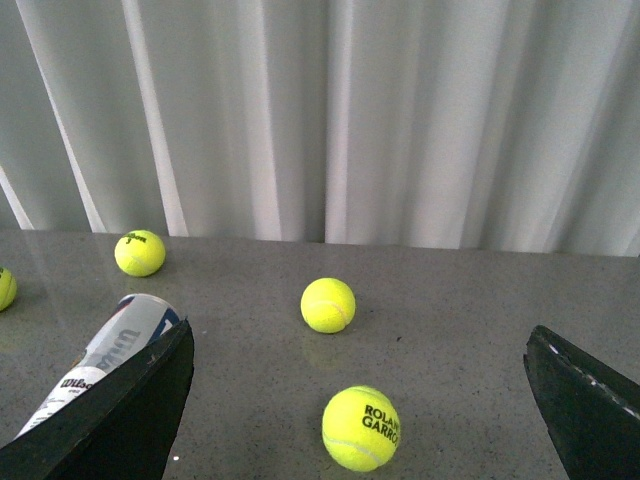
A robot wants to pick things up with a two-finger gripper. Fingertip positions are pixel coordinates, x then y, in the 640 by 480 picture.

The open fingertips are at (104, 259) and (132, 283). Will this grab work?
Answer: No

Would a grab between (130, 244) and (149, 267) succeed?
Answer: Yes

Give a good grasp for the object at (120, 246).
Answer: [[108, 259], [172, 249]]

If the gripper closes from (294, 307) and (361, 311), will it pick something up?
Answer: Yes

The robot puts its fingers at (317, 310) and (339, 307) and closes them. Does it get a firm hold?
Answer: No

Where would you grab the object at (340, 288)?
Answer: [[296, 313], [359, 305]]

